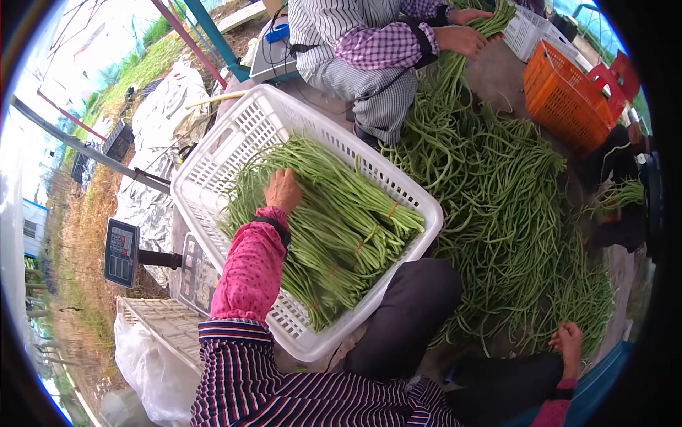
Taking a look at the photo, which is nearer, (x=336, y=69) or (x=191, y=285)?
(x=336, y=69)

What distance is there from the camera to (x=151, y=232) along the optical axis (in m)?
1.397

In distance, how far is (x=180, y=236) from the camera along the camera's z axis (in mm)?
867

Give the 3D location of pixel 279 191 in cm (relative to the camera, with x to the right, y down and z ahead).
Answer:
(-10.8, -3.6, 48.0)

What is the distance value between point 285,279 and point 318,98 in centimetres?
76.6

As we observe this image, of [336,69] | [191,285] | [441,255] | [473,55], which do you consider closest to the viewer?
[473,55]

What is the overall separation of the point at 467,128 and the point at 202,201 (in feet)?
3.235

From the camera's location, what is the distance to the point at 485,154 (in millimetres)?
596

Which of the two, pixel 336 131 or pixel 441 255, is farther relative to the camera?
pixel 441 255

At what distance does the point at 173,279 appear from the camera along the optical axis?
0.841 m

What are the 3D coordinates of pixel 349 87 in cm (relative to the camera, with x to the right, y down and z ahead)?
(5.6, -30.9, 50.0)

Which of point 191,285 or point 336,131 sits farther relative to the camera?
point 191,285

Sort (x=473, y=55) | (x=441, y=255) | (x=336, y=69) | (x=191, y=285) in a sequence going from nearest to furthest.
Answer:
1. (x=473, y=55)
2. (x=336, y=69)
3. (x=441, y=255)
4. (x=191, y=285)

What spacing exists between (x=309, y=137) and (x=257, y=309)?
490 mm

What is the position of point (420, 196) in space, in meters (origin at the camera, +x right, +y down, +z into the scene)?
(0.184, -0.023, 0.408)

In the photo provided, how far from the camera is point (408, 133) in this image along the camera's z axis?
663mm

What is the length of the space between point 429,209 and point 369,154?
0.167 meters

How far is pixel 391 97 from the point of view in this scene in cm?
42.1

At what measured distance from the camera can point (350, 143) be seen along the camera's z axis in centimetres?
46.6

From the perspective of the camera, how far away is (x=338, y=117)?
2.692ft

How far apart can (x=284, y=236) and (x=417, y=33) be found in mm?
522

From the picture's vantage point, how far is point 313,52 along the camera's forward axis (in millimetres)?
533

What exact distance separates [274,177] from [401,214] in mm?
312
